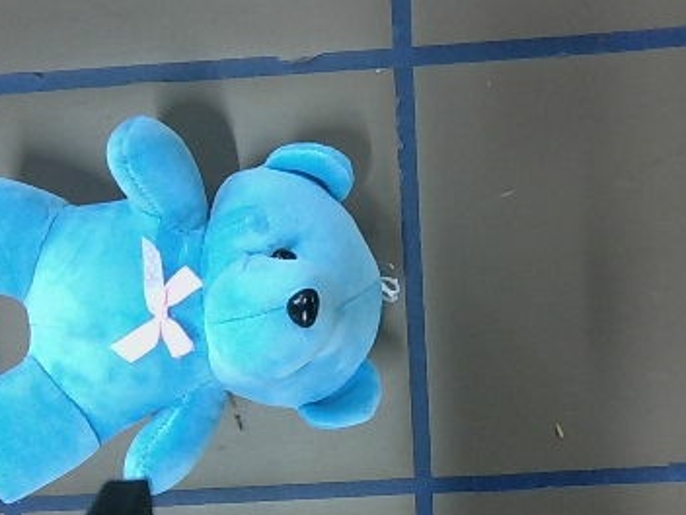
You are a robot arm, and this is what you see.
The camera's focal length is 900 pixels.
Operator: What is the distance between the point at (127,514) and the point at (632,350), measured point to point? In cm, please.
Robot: About 38.9 cm apart.
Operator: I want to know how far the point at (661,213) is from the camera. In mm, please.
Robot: I'd say 464 mm.
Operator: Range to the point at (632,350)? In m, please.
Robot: It's about 0.474 m away.
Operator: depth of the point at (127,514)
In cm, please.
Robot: Approximately 13.3 cm.
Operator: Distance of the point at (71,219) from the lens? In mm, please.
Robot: It's about 433 mm away.
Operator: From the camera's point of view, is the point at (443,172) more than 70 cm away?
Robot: No.
